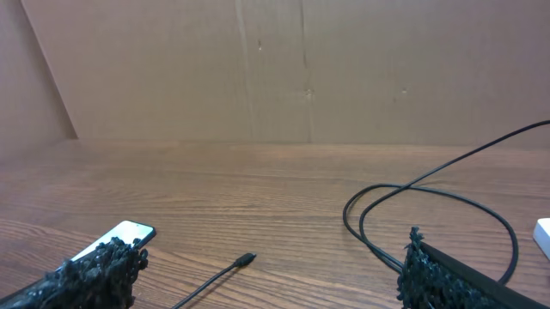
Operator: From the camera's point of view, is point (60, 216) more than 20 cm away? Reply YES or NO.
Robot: YES
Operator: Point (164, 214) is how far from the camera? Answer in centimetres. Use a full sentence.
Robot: Point (164, 214) lies at roughly 47.0 cm from the camera.
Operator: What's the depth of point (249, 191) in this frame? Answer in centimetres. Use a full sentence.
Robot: The estimated depth of point (249, 191) from the camera is 50.0 cm.
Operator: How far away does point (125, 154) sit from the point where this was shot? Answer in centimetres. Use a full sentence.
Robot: Measured from the camera, point (125, 154) is 75.9 cm away.
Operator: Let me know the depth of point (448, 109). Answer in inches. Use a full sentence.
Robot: Along the camera's viewing axis, point (448, 109) is 21.0 in out.
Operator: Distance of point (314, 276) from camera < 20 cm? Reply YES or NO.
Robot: NO
